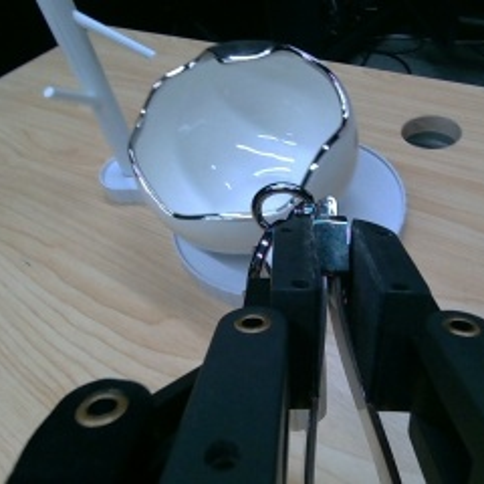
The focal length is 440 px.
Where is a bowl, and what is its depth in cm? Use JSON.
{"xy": [245, 130], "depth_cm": 31.1}
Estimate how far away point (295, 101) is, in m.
0.290
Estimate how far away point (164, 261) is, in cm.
31.3
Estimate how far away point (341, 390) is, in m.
0.233
